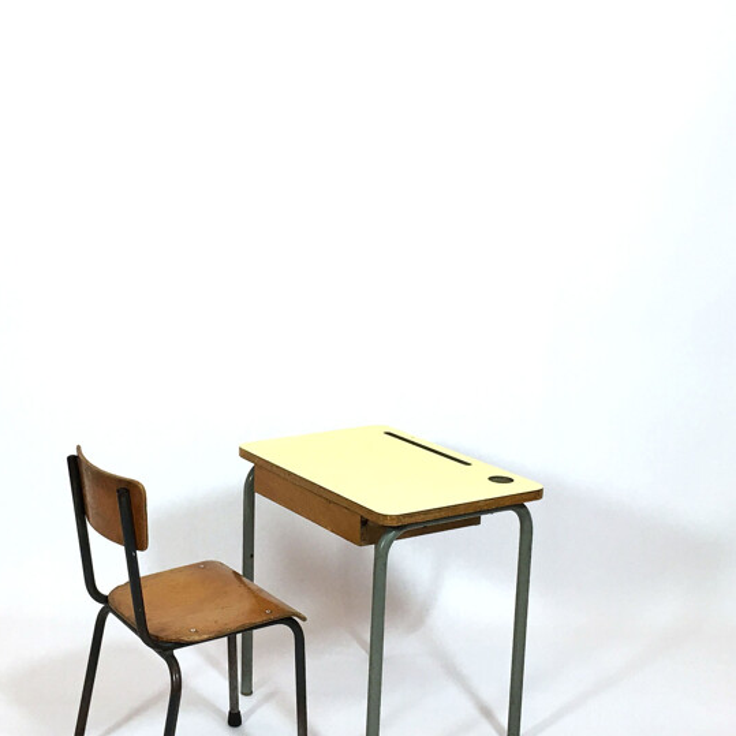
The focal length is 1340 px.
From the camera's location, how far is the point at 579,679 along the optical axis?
3352 mm

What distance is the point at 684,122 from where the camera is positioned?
3619mm

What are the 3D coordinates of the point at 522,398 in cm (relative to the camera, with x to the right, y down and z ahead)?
(43, 8, 376)

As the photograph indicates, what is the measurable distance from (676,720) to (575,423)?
92 centimetres

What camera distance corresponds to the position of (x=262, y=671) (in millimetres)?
3311

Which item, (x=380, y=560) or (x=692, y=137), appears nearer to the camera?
(x=380, y=560)

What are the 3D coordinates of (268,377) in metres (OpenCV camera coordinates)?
(-0.28, 0.03, 3.70)

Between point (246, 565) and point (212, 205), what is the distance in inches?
39.7

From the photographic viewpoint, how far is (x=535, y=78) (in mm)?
3595

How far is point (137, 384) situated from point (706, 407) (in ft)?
5.19

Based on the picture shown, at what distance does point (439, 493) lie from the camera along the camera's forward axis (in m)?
2.77

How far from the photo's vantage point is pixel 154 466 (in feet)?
12.2

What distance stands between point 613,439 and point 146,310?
1348mm

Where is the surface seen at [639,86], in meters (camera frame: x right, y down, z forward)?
(0.72, -0.75, 3.60)

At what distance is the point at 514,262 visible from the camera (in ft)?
12.1

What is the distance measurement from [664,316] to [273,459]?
131 centimetres

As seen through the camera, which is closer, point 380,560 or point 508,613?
point 380,560

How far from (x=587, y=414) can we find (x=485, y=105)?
2.95 ft

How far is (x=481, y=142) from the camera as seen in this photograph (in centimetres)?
363

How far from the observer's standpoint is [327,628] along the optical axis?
3626 mm

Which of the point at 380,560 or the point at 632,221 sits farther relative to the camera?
the point at 632,221
